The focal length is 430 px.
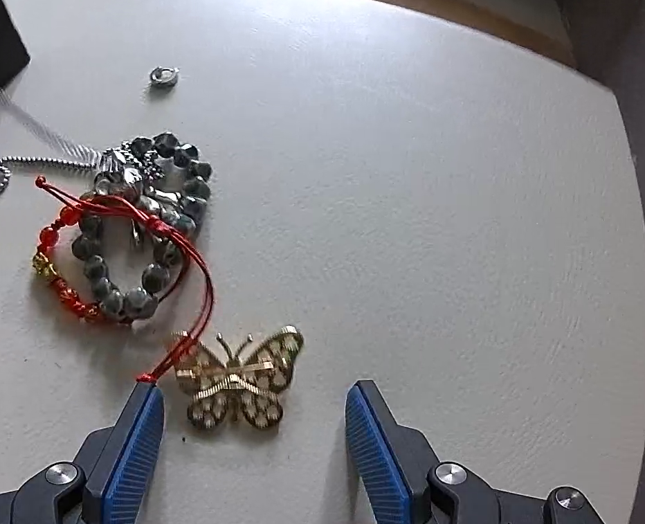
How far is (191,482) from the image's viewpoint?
0.108 m

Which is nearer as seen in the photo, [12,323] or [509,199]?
[12,323]

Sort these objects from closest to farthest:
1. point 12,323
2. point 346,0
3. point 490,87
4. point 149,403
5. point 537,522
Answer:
point 537,522
point 149,403
point 12,323
point 490,87
point 346,0

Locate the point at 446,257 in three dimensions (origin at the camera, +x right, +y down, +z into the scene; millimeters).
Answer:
(44, -2, 148)

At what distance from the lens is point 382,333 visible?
134 millimetres

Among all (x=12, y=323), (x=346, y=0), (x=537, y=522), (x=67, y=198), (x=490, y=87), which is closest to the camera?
(x=537, y=522)

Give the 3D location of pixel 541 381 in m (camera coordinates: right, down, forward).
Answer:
(0.077, 0.039, 0.130)

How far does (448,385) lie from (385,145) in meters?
0.095

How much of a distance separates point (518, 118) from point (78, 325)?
20.7 centimetres

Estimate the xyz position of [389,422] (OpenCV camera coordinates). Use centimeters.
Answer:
(1.7, 3.8, 9.7)

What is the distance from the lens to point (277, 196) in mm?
153

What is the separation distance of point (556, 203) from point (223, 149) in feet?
0.462

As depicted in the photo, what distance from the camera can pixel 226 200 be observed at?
15.0 cm

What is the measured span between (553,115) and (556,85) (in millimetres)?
30

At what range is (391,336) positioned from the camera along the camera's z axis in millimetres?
134

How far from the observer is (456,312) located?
0.456ft

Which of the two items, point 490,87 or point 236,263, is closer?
point 236,263

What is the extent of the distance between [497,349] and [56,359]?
14.8 cm

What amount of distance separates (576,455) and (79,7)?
342 millimetres

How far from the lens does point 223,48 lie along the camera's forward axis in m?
0.189

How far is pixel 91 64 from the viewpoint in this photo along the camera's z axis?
180mm

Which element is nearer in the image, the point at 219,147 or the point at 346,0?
the point at 219,147

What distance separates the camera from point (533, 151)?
6.90 inches
